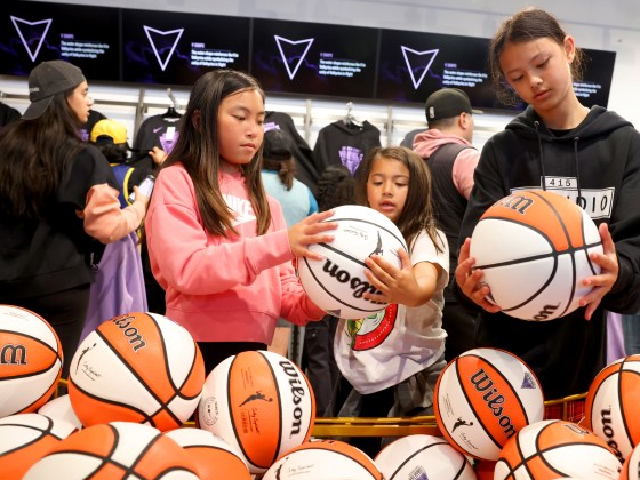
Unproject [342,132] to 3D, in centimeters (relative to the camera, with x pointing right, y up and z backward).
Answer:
(23, 111, -682)

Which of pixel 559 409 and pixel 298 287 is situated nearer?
pixel 559 409

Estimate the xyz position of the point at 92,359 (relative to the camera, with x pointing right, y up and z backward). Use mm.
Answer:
(-617, -323, -1801)

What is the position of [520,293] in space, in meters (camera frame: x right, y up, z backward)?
(0.55, -0.15, -1.84)

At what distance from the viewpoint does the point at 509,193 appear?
234cm

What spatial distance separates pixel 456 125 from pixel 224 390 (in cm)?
279

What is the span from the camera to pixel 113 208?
11.2 ft

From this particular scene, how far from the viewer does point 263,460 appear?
1.84 m

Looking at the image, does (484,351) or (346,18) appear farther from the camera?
(346,18)

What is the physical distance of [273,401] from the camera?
1870mm

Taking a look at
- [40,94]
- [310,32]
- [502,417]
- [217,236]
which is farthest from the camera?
[310,32]

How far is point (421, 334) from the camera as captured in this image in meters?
2.63

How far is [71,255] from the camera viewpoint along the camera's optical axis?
343 cm

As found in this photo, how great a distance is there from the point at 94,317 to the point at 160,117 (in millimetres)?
3151

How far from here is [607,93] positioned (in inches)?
296

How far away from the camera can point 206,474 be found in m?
1.58

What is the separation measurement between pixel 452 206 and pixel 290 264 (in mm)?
1314

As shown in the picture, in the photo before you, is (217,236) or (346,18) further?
(346,18)

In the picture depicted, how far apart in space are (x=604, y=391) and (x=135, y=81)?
6095 millimetres

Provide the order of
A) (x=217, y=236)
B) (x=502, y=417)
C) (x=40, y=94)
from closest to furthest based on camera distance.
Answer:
(x=502, y=417) → (x=217, y=236) → (x=40, y=94)

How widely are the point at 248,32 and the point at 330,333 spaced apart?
3.72 metres

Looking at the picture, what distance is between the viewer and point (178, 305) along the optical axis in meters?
2.35

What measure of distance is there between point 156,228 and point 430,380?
124cm
